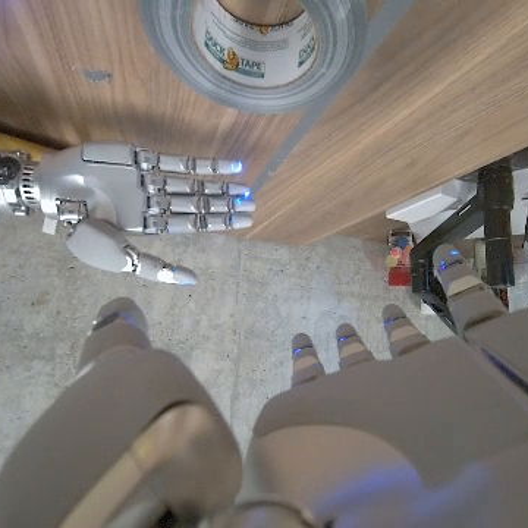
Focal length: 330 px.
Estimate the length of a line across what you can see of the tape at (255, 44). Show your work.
Actual size ≈ 13.2 cm
Edge pixels: (162, 57), (361, 57)
Size in pixels = 361 - 162 = 199 px
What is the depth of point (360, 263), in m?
1.058
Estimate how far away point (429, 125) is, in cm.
36.6
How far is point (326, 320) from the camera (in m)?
0.979
